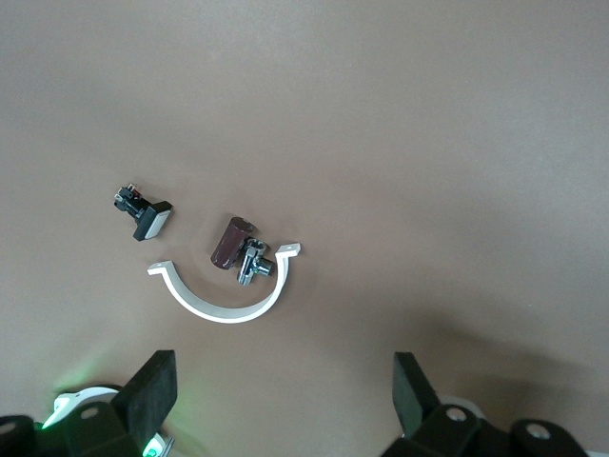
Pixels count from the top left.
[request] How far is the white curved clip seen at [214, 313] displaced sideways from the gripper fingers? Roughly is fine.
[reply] 11 centimetres left.
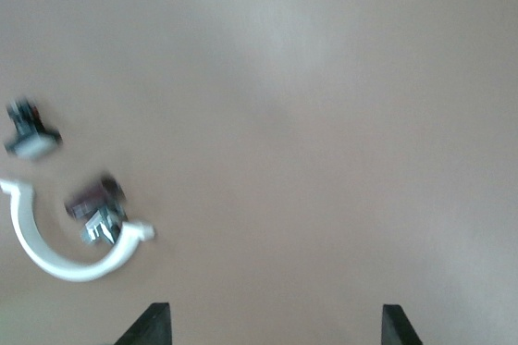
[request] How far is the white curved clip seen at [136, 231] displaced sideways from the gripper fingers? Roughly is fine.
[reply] 18 centimetres left.
